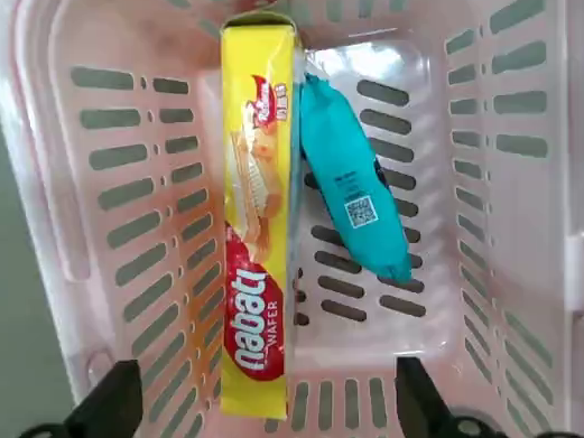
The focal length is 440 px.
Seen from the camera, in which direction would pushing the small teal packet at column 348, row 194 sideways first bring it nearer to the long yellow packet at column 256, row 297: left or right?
left

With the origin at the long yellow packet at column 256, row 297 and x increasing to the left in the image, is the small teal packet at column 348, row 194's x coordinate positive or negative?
negative

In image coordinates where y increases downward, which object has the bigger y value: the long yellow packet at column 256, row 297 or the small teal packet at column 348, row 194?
the long yellow packet

